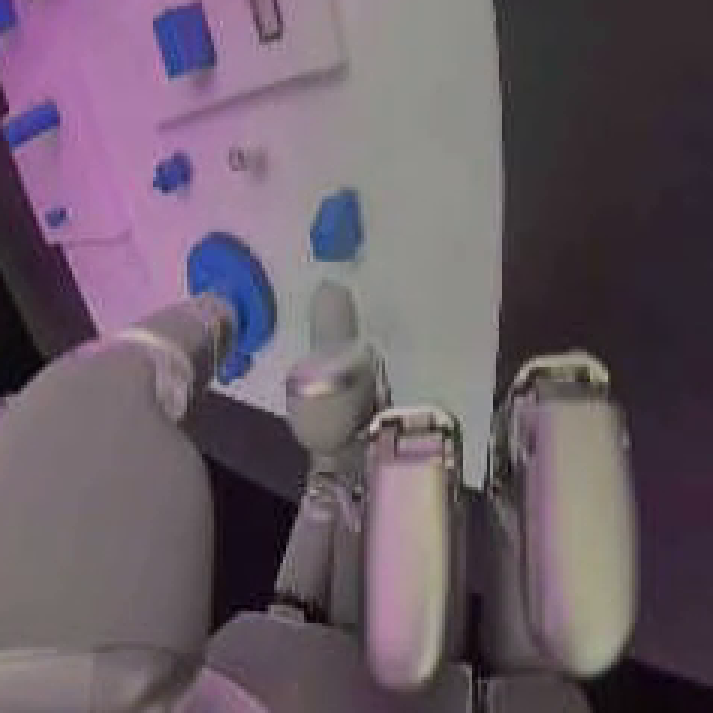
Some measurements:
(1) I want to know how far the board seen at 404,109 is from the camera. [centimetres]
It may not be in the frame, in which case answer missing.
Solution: 13.7 cm
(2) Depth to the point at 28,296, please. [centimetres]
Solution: 47.7 cm
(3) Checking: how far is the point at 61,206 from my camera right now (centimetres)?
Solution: 25.8 cm
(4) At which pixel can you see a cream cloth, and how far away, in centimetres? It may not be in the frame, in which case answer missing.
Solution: missing
